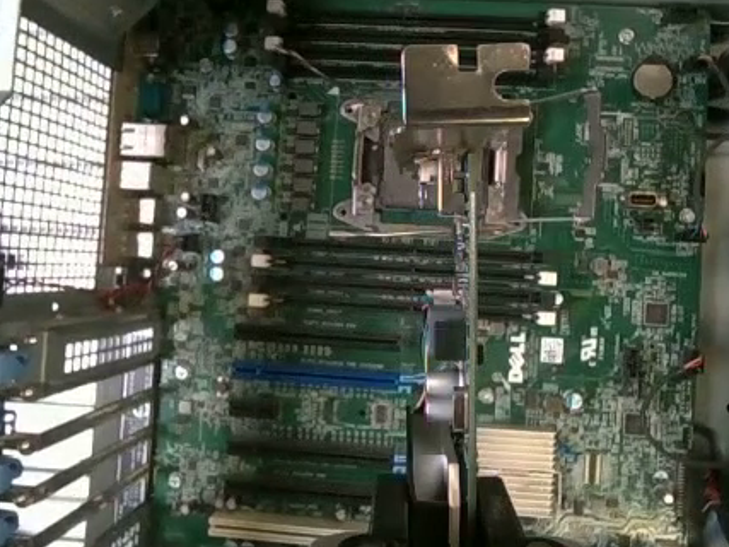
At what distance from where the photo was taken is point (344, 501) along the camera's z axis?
0.359m

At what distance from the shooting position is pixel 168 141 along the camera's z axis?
0.350 m

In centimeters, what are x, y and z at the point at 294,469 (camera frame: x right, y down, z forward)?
(-3.7, 10.4, 36.4)

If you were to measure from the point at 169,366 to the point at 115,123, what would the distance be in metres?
0.133

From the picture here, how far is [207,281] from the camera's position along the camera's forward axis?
372 millimetres

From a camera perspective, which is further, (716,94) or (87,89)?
(716,94)

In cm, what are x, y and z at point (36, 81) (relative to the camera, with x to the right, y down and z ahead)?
(-13.0, -7.6, 26.6)

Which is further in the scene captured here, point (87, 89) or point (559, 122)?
point (559, 122)

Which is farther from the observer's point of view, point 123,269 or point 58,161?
point 123,269

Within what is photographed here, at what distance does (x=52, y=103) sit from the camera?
0.282 m

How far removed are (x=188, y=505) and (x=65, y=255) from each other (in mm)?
154

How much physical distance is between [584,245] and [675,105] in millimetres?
88

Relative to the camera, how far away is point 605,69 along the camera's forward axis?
13.64 inches

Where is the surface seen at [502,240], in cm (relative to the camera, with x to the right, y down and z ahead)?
(7.3, -1.8, 35.3)

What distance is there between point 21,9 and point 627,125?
0.927 ft

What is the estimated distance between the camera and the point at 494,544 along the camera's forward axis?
0.106 m

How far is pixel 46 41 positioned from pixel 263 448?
22.2 cm

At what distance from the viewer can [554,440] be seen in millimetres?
343

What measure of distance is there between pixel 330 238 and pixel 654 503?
0.711 ft

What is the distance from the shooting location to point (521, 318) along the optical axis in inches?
13.77

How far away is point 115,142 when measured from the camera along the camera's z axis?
343mm
